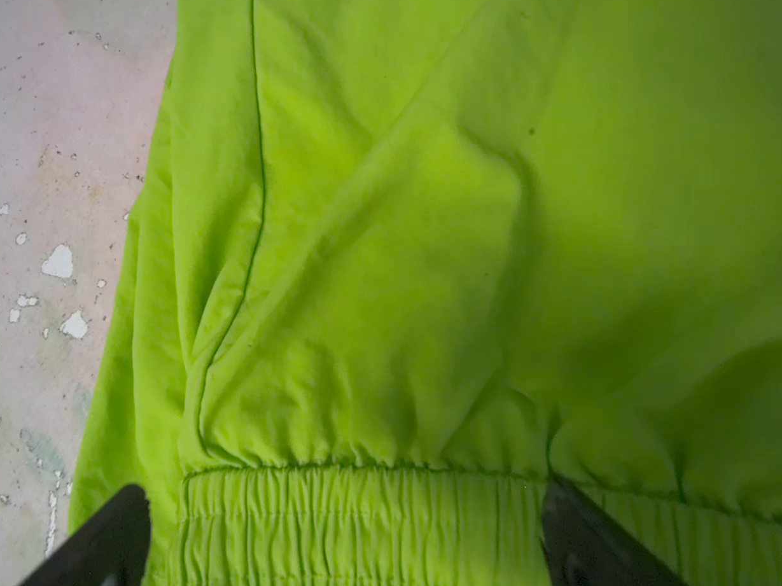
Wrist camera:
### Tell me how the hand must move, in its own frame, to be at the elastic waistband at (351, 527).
0.6 cm to the right / 5.0 cm down / 2.7 cm forward.

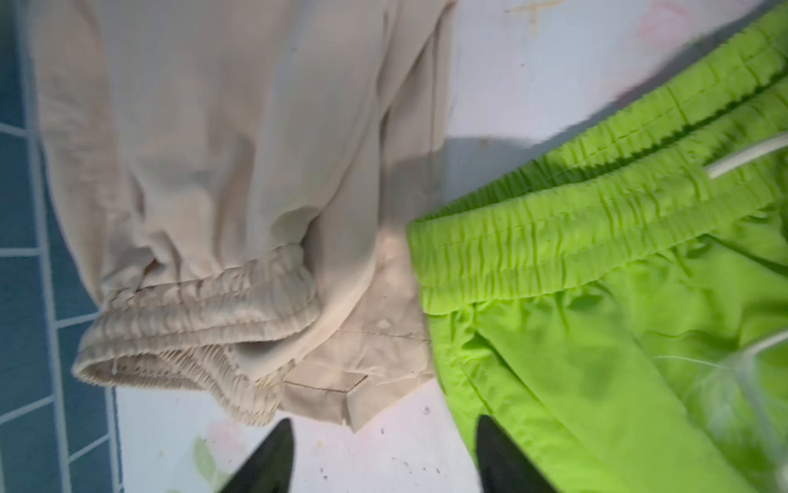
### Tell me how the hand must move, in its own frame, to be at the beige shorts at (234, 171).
9.0 cm to the left / 6.1 cm up / 11.6 cm forward.

